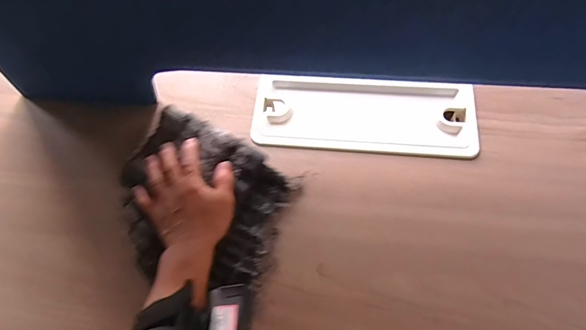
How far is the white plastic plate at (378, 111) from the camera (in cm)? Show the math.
Opposite edges: (254, 107), (477, 123)
Actual span ≈ 29.8 cm
Apparent span = √((477 − 254)² + (123 − 107)²) = 224 px
Focal length ≈ 340 px
Distance = focal length × actual span ÷ apparent span = 340 × 29.8 ÷ 224 = 45.2 cm
